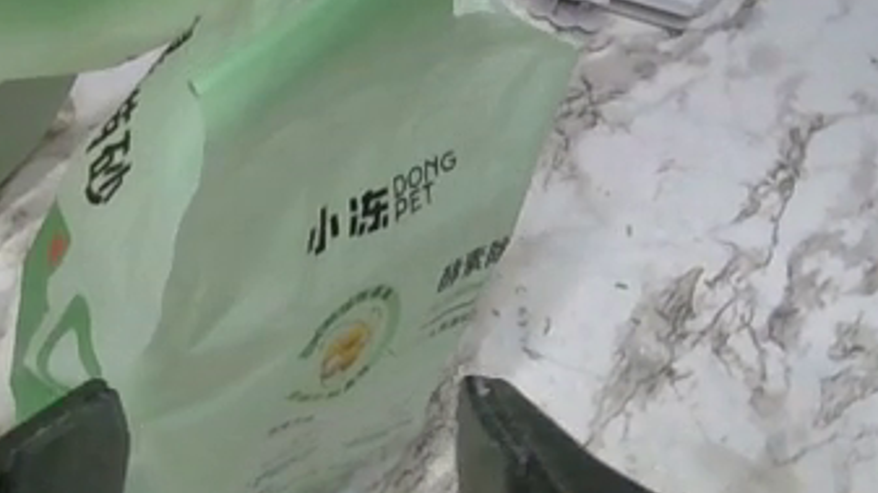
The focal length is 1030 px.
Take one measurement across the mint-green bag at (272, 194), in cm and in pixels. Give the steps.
Real span: about 21.3 cm
Edges: (23, 285), (564, 89)
Span in the image = sqrt((564 - 23)^2 + (285 - 89)^2) = 575 px
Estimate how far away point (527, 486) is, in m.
0.10
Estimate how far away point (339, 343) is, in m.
0.32
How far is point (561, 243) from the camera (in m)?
0.56
